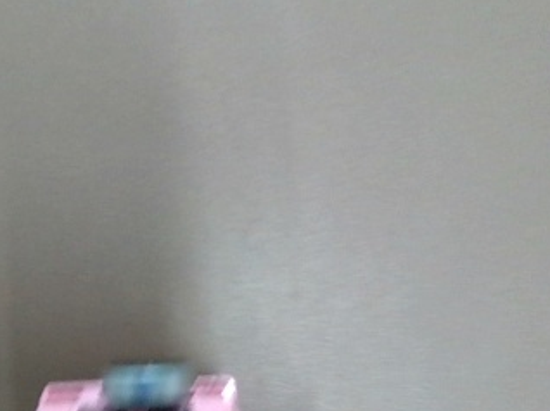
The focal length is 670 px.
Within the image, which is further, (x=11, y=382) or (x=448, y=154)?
(x=448, y=154)

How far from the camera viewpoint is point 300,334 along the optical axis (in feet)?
0.604

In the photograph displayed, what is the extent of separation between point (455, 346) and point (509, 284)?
0.024m

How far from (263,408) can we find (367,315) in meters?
0.039

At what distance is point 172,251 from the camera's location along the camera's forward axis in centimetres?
18.2

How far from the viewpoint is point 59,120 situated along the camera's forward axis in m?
0.184

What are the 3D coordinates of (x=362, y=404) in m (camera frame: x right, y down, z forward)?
(0.024, 0.055, 0.184)

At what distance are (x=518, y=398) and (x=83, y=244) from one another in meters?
0.128

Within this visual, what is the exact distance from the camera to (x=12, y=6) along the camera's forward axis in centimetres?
18.7

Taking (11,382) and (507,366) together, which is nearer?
(11,382)

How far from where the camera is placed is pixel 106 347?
174 mm

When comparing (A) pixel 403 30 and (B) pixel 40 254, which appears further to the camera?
(A) pixel 403 30

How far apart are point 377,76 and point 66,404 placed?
4.89 inches

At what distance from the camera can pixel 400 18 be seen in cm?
20.4

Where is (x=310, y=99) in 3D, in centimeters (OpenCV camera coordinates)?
(0.9, -3.0, 19.6)

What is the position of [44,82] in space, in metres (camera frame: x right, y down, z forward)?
(-0.064, -0.035, 0.185)

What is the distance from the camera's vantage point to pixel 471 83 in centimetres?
20.4

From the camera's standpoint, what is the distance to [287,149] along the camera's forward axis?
0.631 ft

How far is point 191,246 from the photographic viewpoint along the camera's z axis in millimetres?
183

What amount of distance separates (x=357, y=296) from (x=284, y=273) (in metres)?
0.021
